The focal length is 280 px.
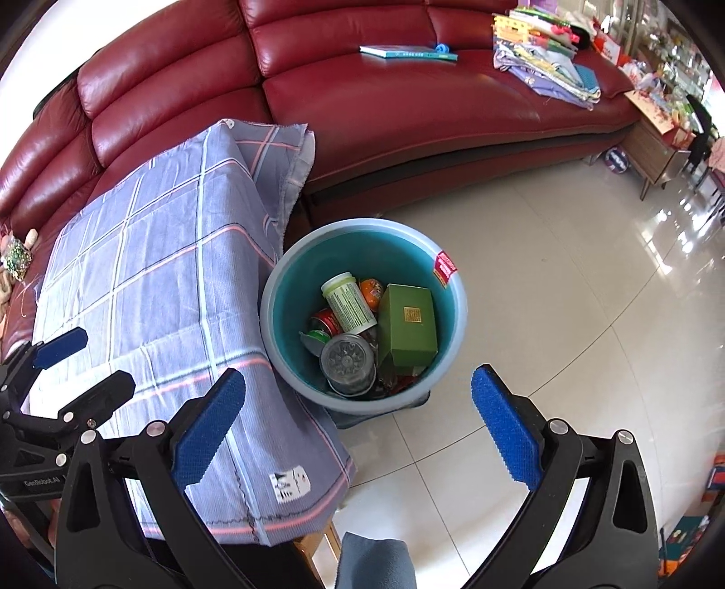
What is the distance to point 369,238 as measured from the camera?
0.368 m

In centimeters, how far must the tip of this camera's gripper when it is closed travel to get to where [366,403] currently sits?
14.9

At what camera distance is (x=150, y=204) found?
0.358 meters

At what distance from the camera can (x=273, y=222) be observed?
0.519 m

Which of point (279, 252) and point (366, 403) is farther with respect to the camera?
point (279, 252)

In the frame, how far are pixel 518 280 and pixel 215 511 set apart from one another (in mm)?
901

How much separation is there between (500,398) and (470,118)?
691mm

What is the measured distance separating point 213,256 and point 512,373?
74.2 cm

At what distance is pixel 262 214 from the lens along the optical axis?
426 millimetres

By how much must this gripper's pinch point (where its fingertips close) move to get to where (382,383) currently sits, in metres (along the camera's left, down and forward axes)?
(-0.033, 0.092, 0.247)

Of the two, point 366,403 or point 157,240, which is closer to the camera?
point 366,403

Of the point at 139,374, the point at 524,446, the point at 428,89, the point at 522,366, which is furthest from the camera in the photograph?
the point at 522,366

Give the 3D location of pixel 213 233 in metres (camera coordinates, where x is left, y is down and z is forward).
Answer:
(0.178, -0.072, 0.304)

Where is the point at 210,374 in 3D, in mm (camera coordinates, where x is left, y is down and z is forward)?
(141, 78, 231)

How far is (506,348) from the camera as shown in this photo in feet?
2.256

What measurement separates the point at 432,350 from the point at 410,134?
0.467 metres

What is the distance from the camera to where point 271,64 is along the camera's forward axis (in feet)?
2.261

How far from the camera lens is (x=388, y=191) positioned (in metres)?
0.681

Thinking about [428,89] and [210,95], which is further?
[210,95]

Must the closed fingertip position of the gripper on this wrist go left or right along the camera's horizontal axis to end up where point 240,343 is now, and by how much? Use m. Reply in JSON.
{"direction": "left", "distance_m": 0.110}

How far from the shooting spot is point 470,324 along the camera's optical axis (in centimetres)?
72.7

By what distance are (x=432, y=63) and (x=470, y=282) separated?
0.708 meters

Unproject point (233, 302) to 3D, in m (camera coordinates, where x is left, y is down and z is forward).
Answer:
(0.125, 0.011, 0.258)

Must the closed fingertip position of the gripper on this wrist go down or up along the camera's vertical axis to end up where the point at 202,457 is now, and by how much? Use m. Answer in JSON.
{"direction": "down", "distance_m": 0.017}

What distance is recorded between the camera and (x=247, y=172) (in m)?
0.403

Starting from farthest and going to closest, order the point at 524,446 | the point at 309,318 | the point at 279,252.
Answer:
1. the point at 279,252
2. the point at 309,318
3. the point at 524,446

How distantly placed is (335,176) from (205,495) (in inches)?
22.91
